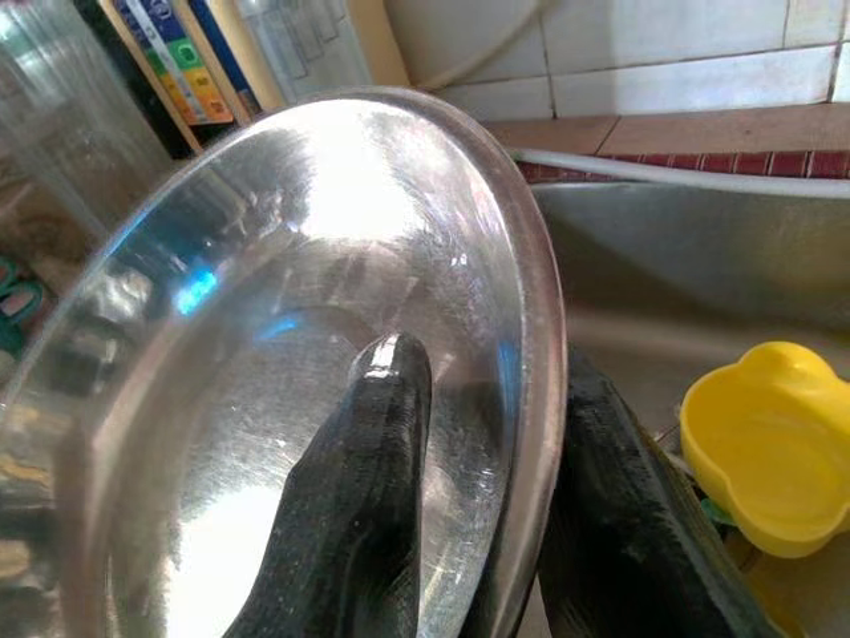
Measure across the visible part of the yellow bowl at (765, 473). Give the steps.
True span ≈ 12.9 cm
Endpoints: (765, 343), (765, 550)
Span in the image = 550 - 343 = 207 px
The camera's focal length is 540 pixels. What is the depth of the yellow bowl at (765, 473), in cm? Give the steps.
Depth = focal length * true span / span in the image = 540 * 12.9 / 207 = 33.7 cm
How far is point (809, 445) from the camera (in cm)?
33.4
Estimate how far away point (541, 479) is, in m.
0.063
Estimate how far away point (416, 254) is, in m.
0.135
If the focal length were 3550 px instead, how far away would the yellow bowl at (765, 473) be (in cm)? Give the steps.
Depth = focal length * true span / span in the image = 3550 * 12.9 / 207 = 221.2 cm
